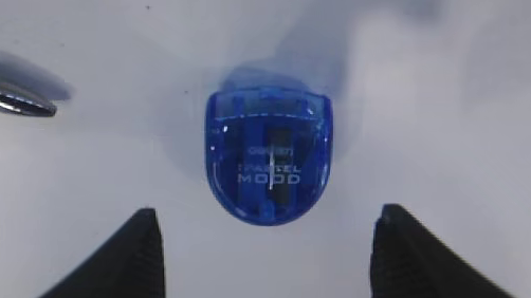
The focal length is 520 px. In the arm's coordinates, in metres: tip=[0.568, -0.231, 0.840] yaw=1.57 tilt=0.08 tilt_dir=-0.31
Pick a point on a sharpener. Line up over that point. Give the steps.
Sharpener: at (271, 156)
Going straight down, the gripper lands at: (265, 160)
Gap right in the image ≈ 0.002 m
Gap up in the image ≈ 0.001 m
Image right, in the arm's axes = (cos(yaw), sin(yaw)) = (cos(1.57), sin(1.57)) = (0.001, 1.000)
Image up, in the arm's axes = (-sin(yaw), cos(yaw)) = (-1.000, 0.001)
Move = gap right × image right + gap up × image up = 0.002 × (0.001, 1.000) + 0.001 × (-1.000, 0.001) = (-0.001, 0.002) m
New position = tip + move = (0.568, -0.231) + (-0.001, 0.002) = (0.567, -0.229) m
Length of the move = √((-0.001)² + 0.002²) = 0.002 m
Lined up already (within 0.02 m)? 0.002 < 0.02, so yes
